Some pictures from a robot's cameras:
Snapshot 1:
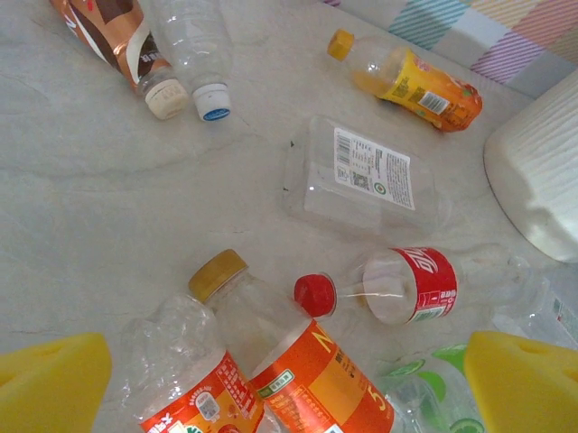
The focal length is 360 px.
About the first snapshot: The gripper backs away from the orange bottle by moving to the left.
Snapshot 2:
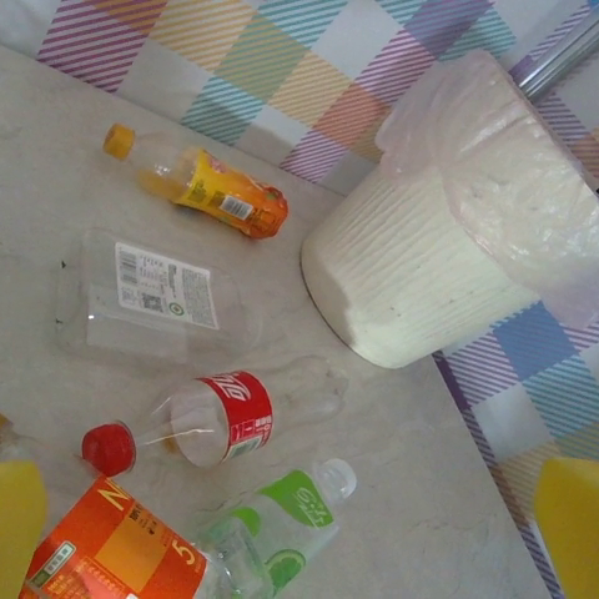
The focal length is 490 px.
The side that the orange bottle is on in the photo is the left.
